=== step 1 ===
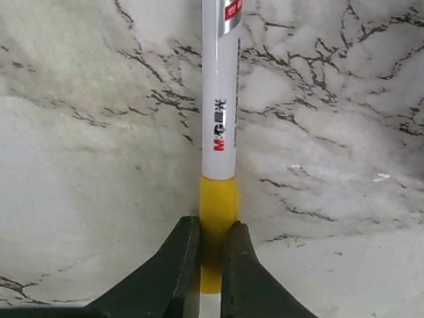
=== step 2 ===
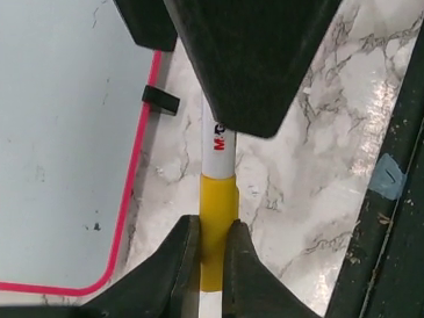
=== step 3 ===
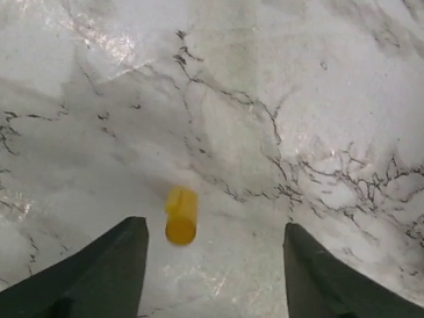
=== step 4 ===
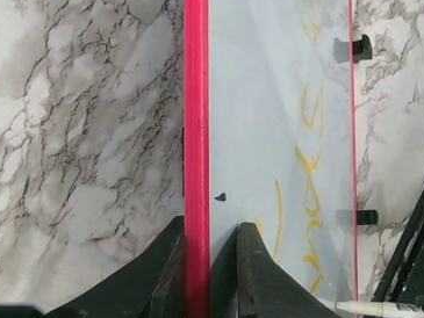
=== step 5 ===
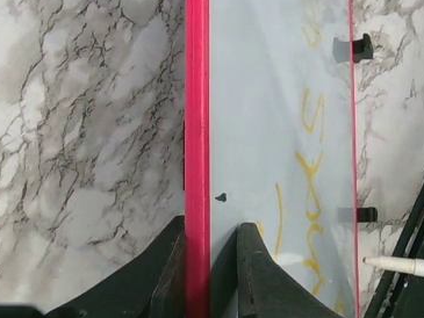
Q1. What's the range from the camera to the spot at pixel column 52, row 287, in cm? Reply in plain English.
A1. The camera sees the spot at pixel column 52, row 287 at a depth of 30.8 cm.

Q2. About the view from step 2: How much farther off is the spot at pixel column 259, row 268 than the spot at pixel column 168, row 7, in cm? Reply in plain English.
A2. The difference in camera distance, the spot at pixel column 259, row 268 minus the spot at pixel column 168, row 7, is 2.6 cm.

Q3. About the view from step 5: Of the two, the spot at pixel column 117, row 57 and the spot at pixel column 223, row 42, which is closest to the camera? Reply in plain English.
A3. For the spot at pixel column 117, row 57 versus the spot at pixel column 223, row 42, closer to the camera is the spot at pixel column 223, row 42.

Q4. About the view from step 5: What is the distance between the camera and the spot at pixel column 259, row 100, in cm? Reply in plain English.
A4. The estimated depth of the spot at pixel column 259, row 100 from the camera is 17.6 cm.

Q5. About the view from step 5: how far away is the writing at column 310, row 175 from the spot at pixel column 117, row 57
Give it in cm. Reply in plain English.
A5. The Euclidean distance from the spot at pixel column 117, row 57 to the writing at column 310, row 175 measures 18.1 cm.

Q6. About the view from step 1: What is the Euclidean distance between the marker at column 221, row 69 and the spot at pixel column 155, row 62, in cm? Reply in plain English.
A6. In the real scene, the marker at column 221, row 69 and the spot at pixel column 155, row 62 are separated by 2.4 cm, point to point.

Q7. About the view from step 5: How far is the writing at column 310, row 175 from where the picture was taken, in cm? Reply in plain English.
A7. In camera coordinates, the writing at column 310, row 175 has a depth of 23.8 cm.

